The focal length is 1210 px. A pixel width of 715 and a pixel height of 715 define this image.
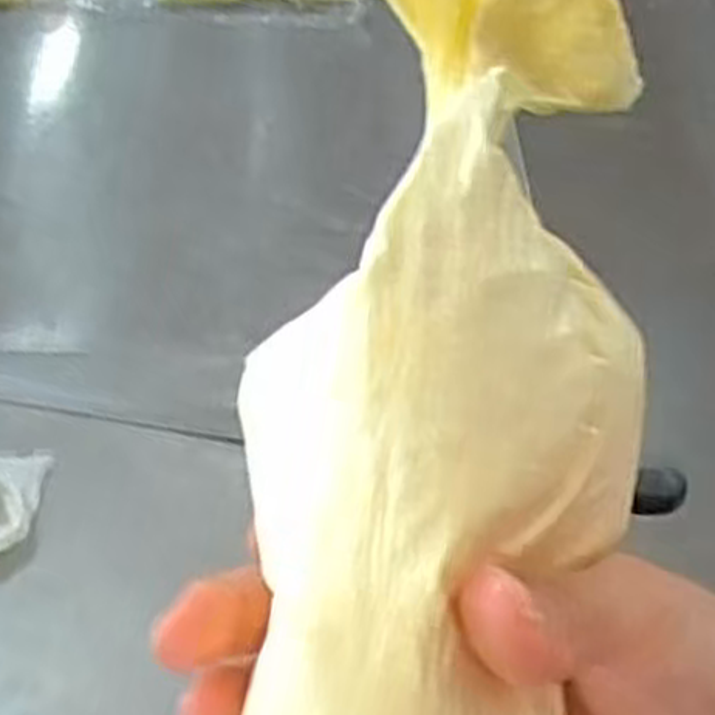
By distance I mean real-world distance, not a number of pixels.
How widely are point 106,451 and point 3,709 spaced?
175 mm

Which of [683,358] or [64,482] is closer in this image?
[64,482]

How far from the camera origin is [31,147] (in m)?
0.999

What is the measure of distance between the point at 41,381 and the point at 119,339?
69 mm

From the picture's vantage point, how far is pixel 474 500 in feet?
0.724

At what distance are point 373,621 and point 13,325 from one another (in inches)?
25.02

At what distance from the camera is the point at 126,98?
1039 millimetres

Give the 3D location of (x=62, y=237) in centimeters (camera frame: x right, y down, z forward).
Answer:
(-21.9, -8.9, 88.4)

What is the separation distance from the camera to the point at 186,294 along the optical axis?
859 mm

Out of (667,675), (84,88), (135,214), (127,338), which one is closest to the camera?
(667,675)

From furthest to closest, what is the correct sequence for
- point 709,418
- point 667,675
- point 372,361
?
point 709,418
point 667,675
point 372,361

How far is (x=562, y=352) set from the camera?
9.18 inches

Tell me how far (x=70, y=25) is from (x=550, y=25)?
0.910m

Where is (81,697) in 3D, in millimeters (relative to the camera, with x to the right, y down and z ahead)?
(-133, 163, 582)

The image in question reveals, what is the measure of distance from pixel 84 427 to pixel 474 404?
1.749 feet

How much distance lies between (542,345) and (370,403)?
3.6 centimetres

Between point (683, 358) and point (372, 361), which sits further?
point (683, 358)

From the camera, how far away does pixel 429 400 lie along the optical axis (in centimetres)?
21.9

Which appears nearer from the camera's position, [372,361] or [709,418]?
[372,361]

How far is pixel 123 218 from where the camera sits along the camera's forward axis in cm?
91.4

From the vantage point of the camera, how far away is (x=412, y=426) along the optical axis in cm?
21.9

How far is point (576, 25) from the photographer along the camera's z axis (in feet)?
1.070

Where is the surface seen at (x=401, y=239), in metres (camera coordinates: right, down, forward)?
(0.008, -0.022, 0.225)
